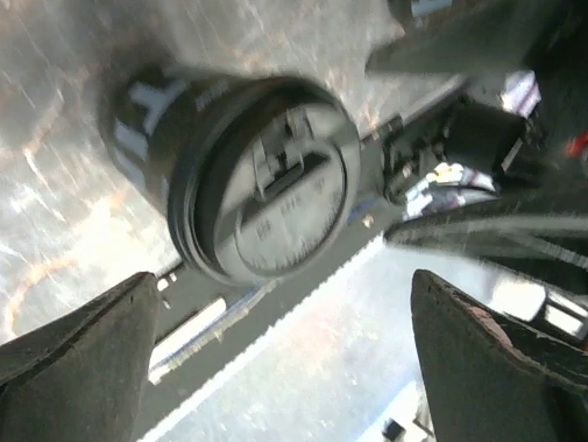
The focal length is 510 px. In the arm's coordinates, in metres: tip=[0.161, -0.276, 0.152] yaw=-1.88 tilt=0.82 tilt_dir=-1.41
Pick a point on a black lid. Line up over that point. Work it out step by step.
Black lid: pixel (275, 180)
Going straight down, the gripper lands at: (186, 216)
Offset right in the image ≈ 0.032 m
Offset up in the image ≈ 0.007 m
Image right, in the arm's axes = (cos(yaw), sin(yaw)) = (cos(-1.88), sin(-1.88)) = (-0.304, -0.953)
Image up, in the arm's axes = (-sin(yaw), cos(yaw)) = (0.953, -0.304)
Move = offset right * image right + offset up * image up = 0.032 * (-0.304, -0.953) + 0.007 * (0.953, -0.304) = (-0.003, -0.033) m
Target = tip + move = (0.161, -0.276) + (-0.003, -0.033) = (0.158, -0.309) m
Distance to move = sqrt((-0.003)^2 + (-0.033)^2) = 0.033 m
Lined up before moving (within 0.02 m)? 0.033 >= 0.02, so no
